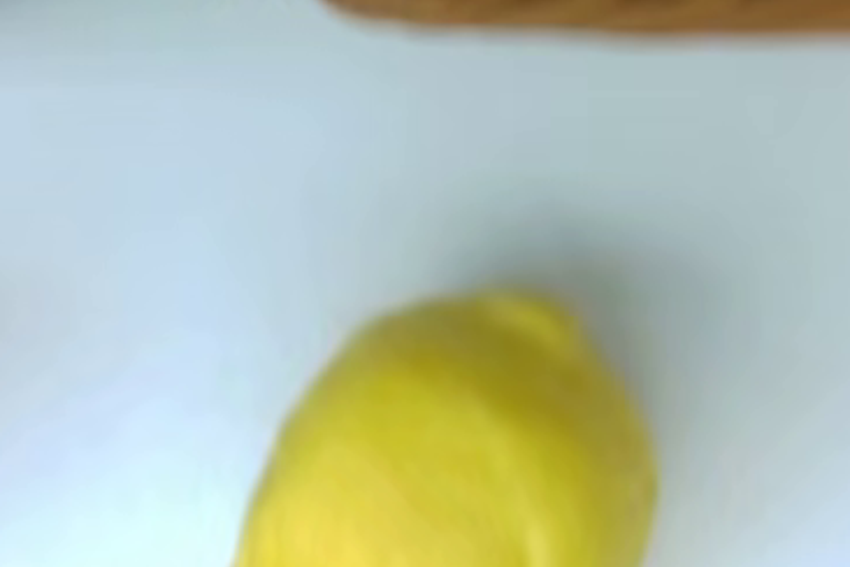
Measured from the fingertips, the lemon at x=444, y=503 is 7.1 centimetres away.
